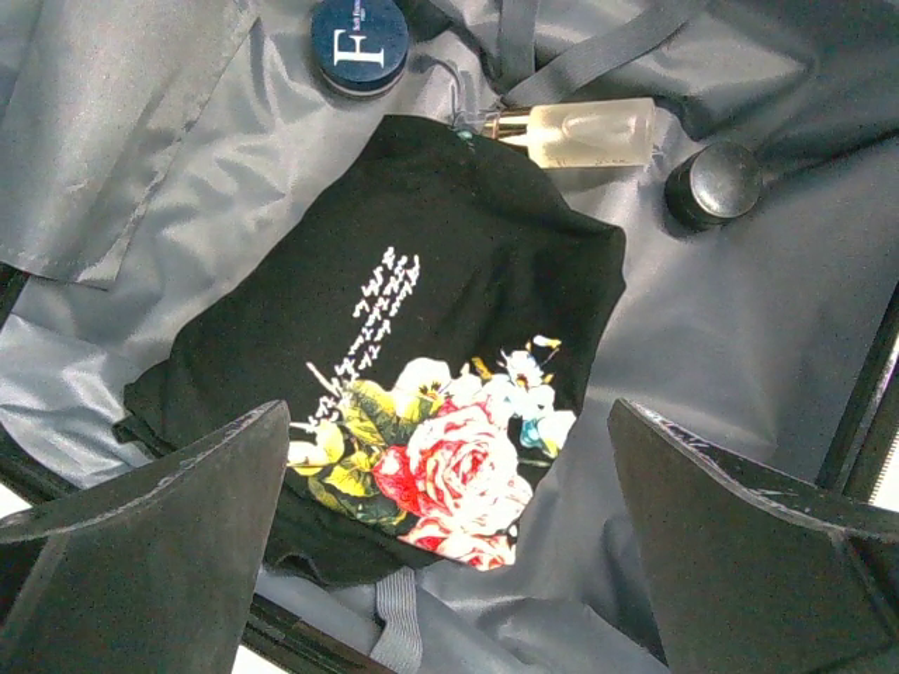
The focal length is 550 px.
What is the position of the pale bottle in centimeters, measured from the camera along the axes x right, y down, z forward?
(7.9, -12.1, 31.8)
